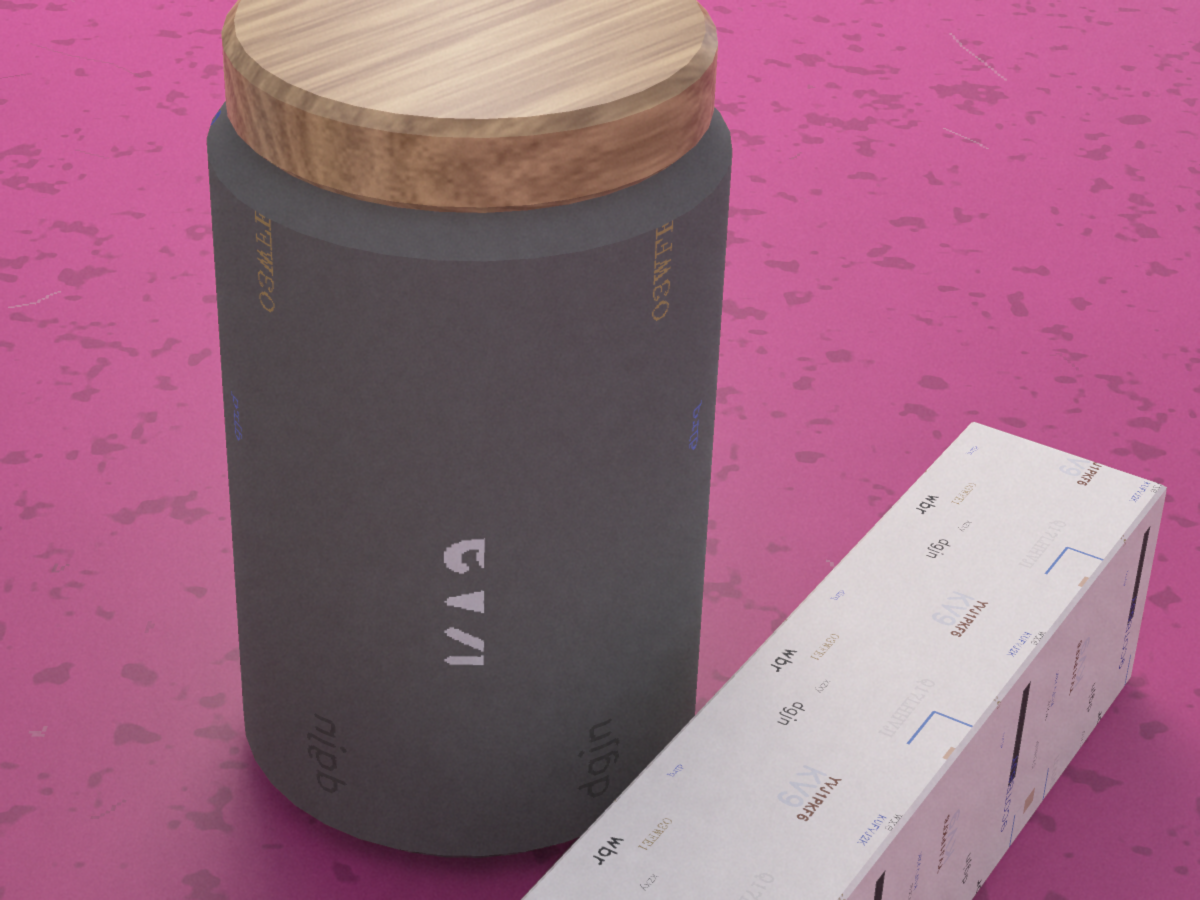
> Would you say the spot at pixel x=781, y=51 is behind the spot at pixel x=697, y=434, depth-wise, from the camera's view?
yes
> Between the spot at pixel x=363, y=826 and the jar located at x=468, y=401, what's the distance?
roughly 3.5 in
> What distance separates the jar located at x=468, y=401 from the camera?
roughly 14.2 in
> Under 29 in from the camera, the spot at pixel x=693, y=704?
yes
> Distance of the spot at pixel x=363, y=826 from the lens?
roughly 16.2 in
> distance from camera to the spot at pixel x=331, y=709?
roughly 15.8 in
